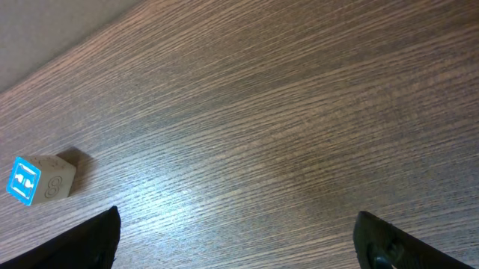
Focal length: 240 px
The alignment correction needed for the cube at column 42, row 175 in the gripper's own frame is 5.7 in left and 1.2 in down.
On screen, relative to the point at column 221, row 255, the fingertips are higher.
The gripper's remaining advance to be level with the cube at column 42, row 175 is 3.0 in.
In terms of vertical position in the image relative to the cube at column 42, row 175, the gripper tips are further down.
